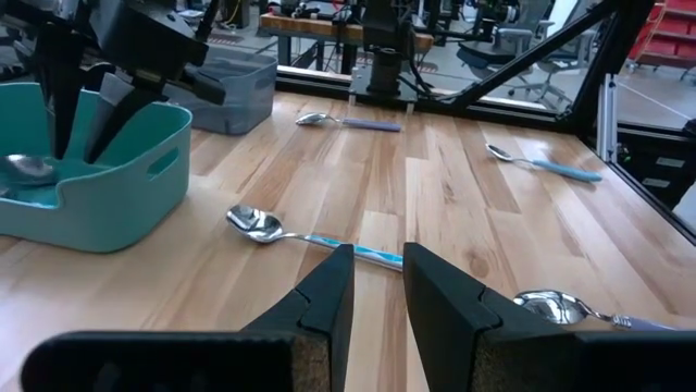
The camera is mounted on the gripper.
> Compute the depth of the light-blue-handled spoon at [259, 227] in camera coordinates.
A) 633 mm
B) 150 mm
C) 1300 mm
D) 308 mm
D
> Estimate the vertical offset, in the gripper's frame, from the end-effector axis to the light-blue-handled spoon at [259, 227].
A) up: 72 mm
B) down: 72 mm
B
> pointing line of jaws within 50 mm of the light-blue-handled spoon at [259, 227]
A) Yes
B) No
B
